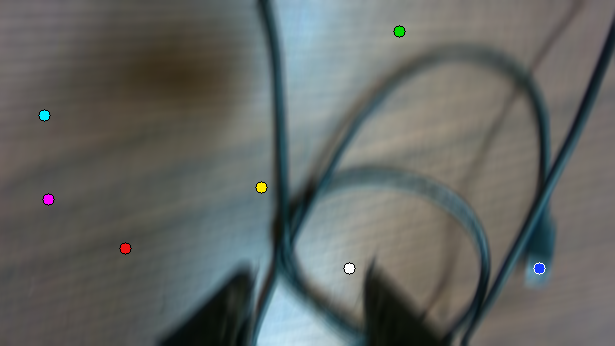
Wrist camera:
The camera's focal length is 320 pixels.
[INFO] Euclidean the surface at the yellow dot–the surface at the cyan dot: 88 mm
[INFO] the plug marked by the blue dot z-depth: 193 mm
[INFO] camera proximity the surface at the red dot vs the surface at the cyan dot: the surface at the cyan dot
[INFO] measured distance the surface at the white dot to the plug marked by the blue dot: 121 mm
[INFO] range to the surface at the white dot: 177 mm
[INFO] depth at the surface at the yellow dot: 150 mm
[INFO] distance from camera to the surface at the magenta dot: 132 mm
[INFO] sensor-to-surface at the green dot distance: 140 mm
